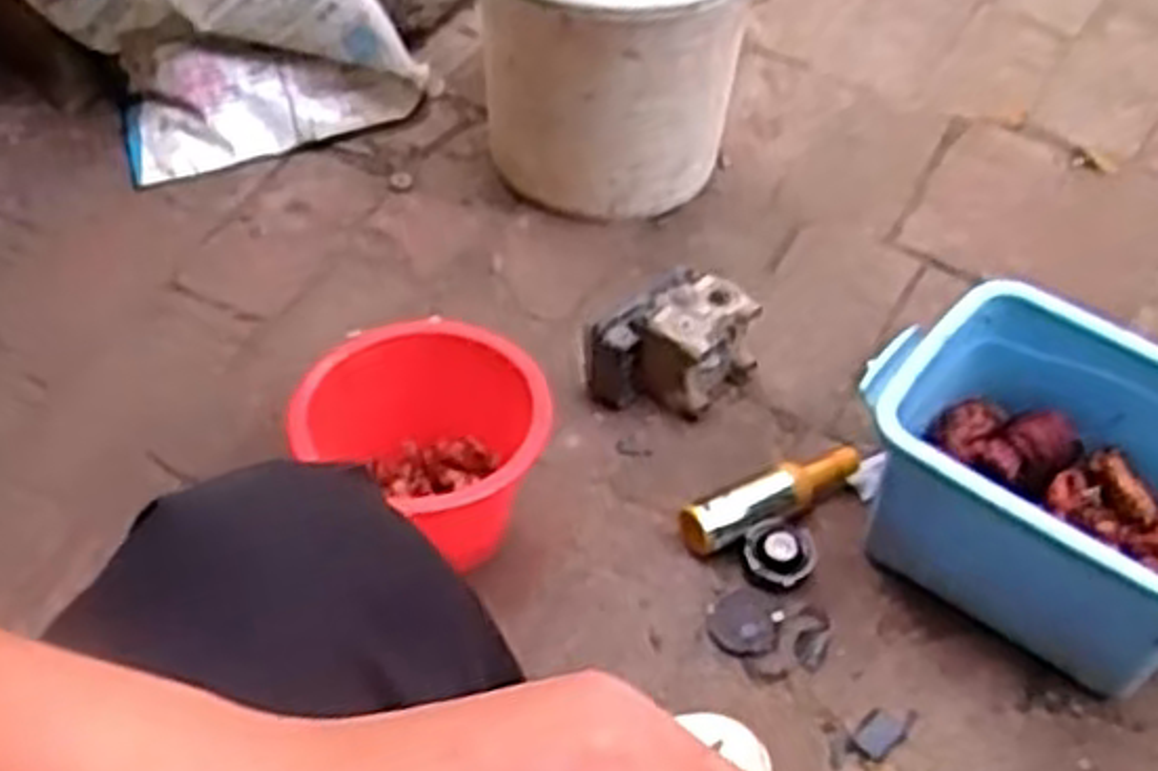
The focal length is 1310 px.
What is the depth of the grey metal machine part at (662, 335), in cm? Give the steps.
Edges: (582, 359), (755, 359)
Real span ≈ 13.7 cm
Span in pixels = 755 − 582 = 173 px
Depth = focal length × real span ÷ span in pixels = 1310 × 13.7 ÷ 173 = 103.7 cm
